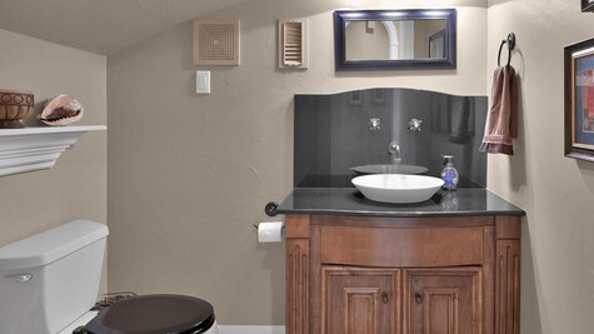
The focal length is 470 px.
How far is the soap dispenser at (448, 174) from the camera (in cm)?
238.7
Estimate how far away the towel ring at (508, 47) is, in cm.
210.2
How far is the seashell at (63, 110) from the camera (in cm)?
196.1
